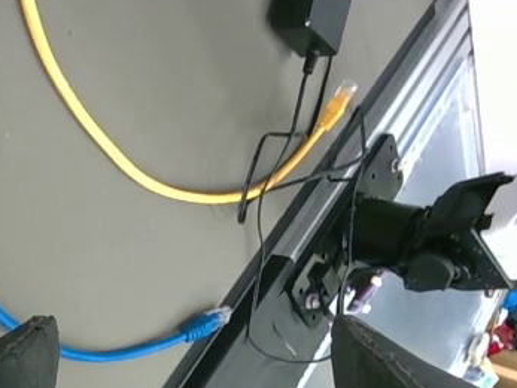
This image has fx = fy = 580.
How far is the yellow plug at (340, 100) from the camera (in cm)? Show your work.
Real span ≈ 4.7 cm
Edge pixels: (320, 129), (354, 82)
Apparent span = √((354 − 320)² + (129 − 82)²) = 58 px
Depth = focal length × real span ÷ apparent span = 580 × 4.7 ÷ 58 = 47.0 cm
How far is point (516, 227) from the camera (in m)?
0.388
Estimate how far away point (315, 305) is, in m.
0.513
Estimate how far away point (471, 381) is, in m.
1.005
